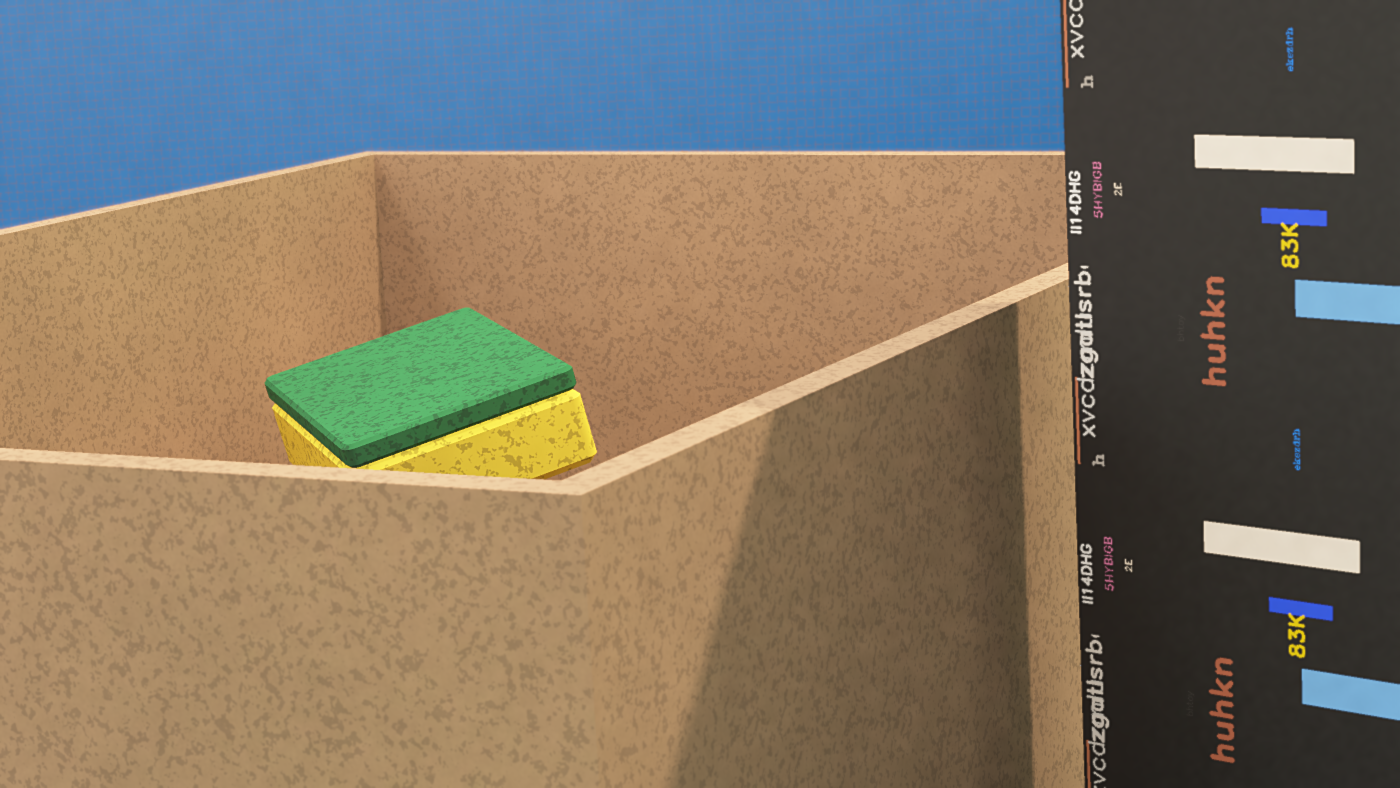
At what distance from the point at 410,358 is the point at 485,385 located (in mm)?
49

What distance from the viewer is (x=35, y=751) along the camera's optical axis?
1.533 ft

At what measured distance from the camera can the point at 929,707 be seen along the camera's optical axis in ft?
1.72

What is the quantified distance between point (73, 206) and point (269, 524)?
3637 millimetres

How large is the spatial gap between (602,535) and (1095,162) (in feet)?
0.43

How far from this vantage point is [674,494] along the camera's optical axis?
43.7 cm

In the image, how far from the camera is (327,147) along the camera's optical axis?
3.95 metres

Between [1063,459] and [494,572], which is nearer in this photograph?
[494,572]

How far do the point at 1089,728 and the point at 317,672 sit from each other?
15.2 cm

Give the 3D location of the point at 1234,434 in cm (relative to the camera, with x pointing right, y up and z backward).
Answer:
(8.8, -0.7, -49.4)

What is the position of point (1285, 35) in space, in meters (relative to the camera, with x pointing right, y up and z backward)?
(0.093, 0.057, -0.474)

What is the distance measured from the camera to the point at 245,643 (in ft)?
1.46

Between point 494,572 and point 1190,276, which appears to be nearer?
point 494,572

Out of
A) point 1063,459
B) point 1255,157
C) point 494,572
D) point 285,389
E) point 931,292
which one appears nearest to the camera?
point 494,572

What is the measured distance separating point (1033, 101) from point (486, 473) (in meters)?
3.24

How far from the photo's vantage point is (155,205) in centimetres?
79.6

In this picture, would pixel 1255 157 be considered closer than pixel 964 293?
Yes

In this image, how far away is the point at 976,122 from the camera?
389.8 cm

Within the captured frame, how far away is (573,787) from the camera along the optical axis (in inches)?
16.62

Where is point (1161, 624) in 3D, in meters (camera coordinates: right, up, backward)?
(0.079, -0.039, -0.510)

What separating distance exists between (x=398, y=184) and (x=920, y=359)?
1.296 ft

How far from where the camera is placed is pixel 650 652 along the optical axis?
432mm

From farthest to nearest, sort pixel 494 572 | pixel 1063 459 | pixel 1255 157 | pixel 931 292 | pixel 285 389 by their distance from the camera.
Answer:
1. pixel 931 292
2. pixel 285 389
3. pixel 1063 459
4. pixel 1255 157
5. pixel 494 572
